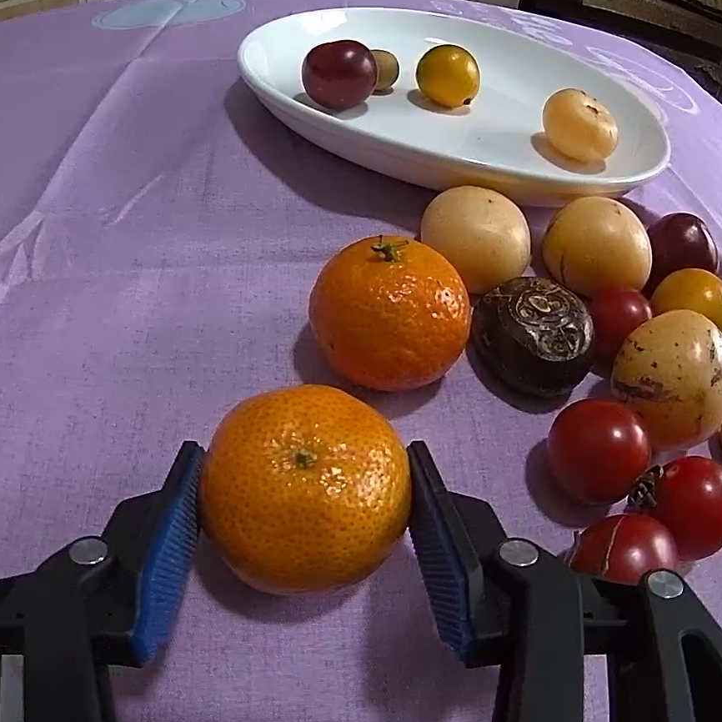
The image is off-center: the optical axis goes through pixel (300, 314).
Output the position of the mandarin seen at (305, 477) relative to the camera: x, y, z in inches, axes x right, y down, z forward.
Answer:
(0.0, 1.1, 3.7)
